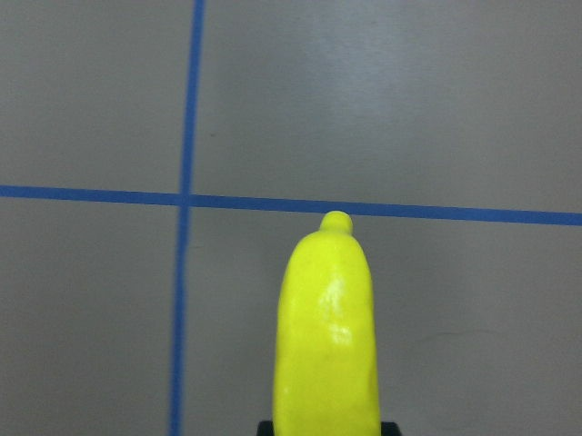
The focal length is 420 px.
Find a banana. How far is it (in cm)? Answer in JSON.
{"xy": [326, 374], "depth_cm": 13.1}
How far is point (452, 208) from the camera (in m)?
0.338
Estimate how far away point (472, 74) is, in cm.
35.4
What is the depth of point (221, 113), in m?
0.359
